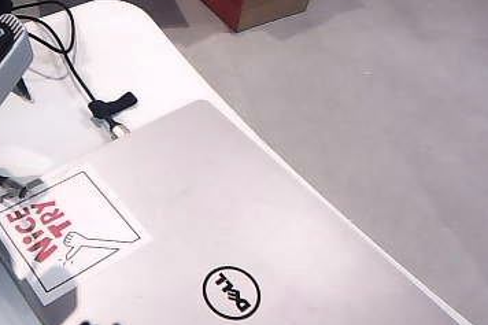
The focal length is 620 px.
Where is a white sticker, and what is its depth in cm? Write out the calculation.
Pixel: (69, 229)
Edges: (11, 257), (113, 194)
Apparent span = √((113 − 11)² + (257 − 194)²) = 120 px
Actual span ≈ 8.8 cm
Depth = focal length × actual span ÷ apparent span = 620 × 8.8 ÷ 120 = 45.5 cm
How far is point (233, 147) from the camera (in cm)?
52.8
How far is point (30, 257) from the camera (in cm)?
43.6
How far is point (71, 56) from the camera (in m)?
0.626
